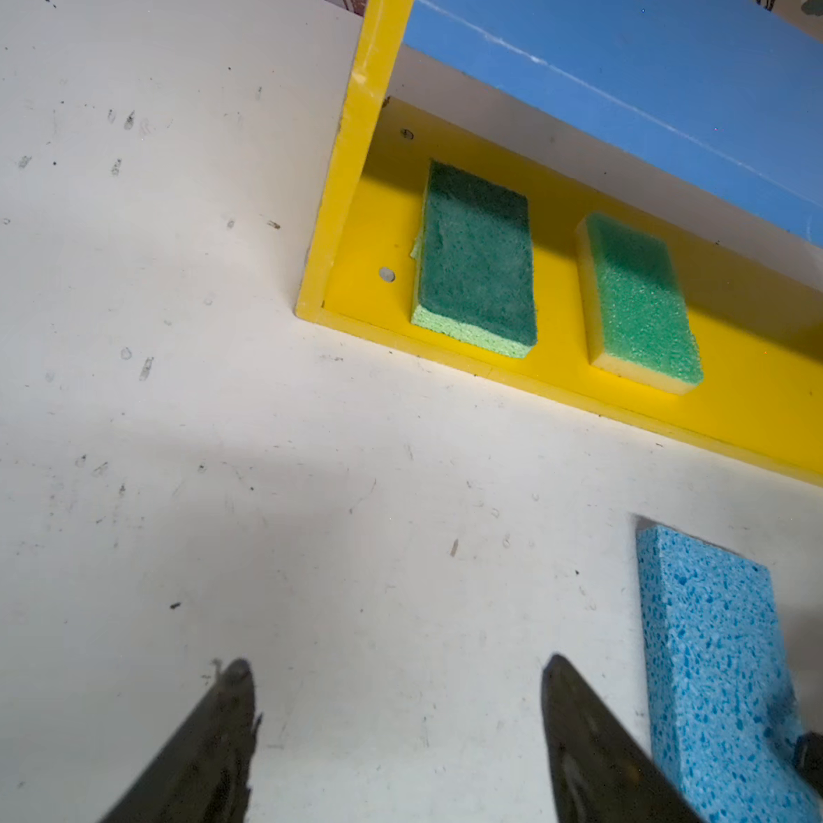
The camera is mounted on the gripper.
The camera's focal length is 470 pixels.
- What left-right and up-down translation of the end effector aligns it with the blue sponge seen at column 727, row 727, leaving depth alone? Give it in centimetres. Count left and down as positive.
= [-15.0, 12.9]
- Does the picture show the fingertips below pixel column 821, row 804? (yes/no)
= No
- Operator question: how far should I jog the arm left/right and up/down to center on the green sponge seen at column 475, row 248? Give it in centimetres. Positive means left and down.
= [-4.6, -4.3]
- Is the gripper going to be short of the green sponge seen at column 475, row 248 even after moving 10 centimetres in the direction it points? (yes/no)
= Yes
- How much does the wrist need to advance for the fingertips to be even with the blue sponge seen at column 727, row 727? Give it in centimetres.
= 6.7
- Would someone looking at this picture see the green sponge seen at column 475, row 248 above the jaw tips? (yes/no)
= Yes
